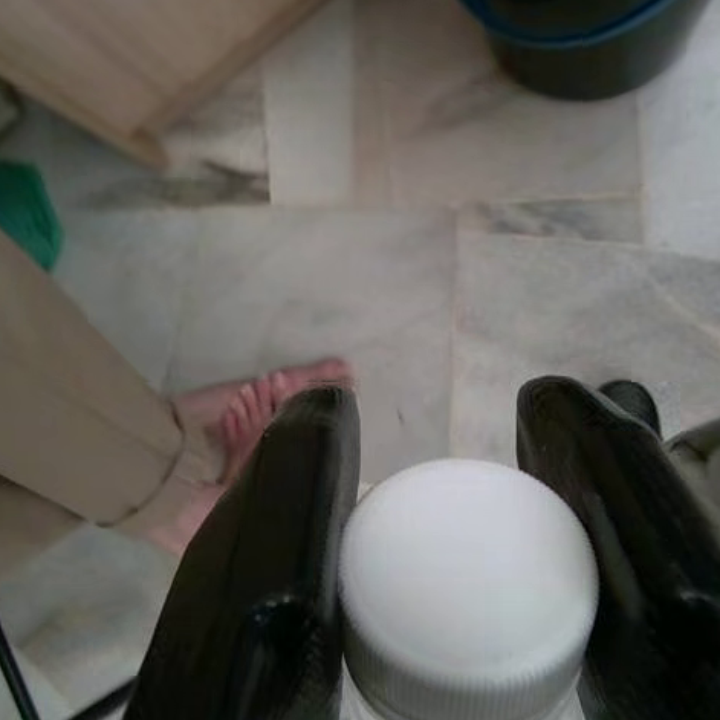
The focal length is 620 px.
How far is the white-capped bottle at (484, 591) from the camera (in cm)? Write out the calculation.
Actual size: about 2.6 cm
Edges: (341, 591), (598, 591)
Apparent size = 598 - 341 = 257 px
Depth = focal length * actual size / apparent size = 620 * 2.6 / 257 = 6.3 cm
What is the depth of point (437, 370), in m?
0.679
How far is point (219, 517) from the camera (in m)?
0.065
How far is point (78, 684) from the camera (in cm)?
81.4
